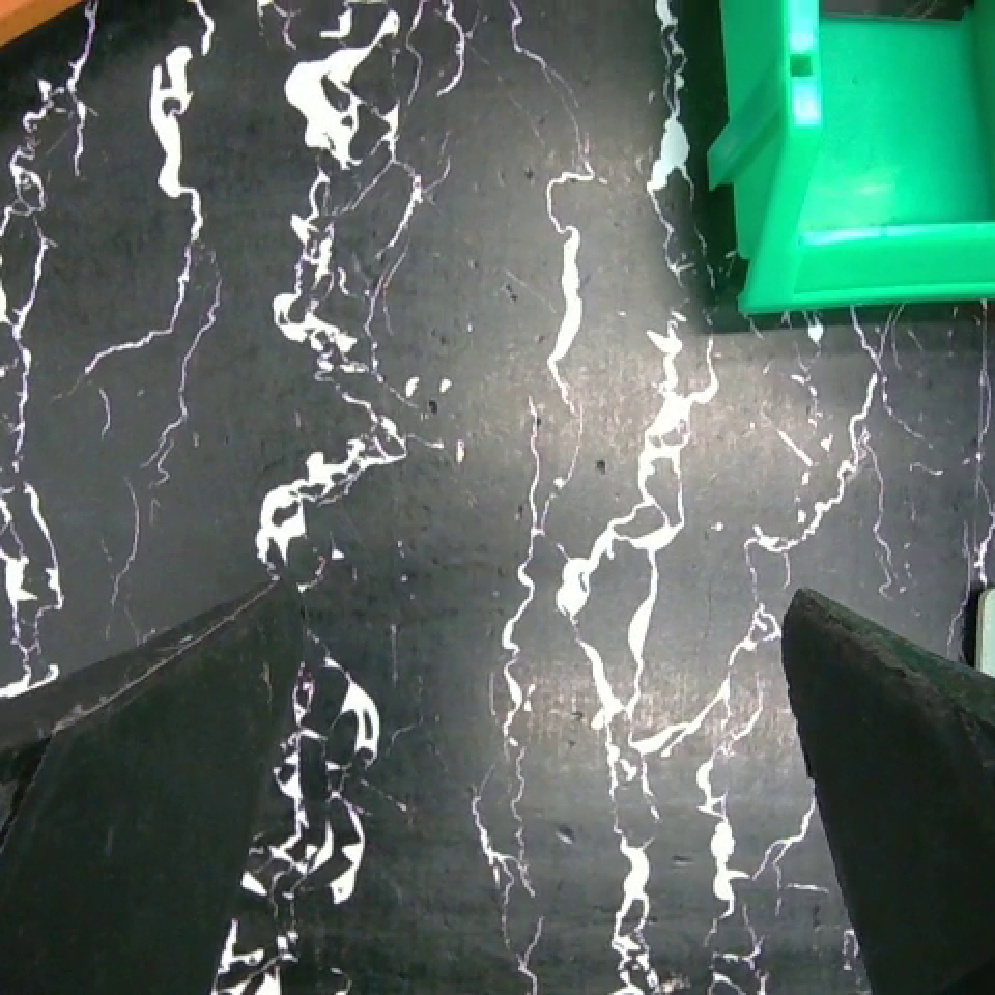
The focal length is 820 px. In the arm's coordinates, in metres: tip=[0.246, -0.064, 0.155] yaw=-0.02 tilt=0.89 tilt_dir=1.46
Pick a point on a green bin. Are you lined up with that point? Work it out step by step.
Green bin: at (906, 160)
Going straight down, the gripper lands at: (501, 562)
Offset right in the image: about 0.151 m
Offset up in the image: about 0.151 m
Image right, in the arm's axes = (cos(yaw), sin(yaw)) = (cos(-0.02), sin(-0.02)) = (1.000, -0.020)
Image up, in the arm's axes = (-sin(yaw), cos(yaw)) = (0.020, 1.000)
Move = offset right * image right + offset up * image up = 0.151 * (1.000, -0.020) + 0.151 * (0.020, 1.000) = (0.154, 0.148) m
Target = tip + move = (0.246, -0.064) + (0.154, 0.148) = (0.400, 0.084) m
Distance to move = sqrt(0.154^2 + 0.148^2) = 0.214 m
Lined up (within 0.02 m)? 0.214 >= 0.02, so no
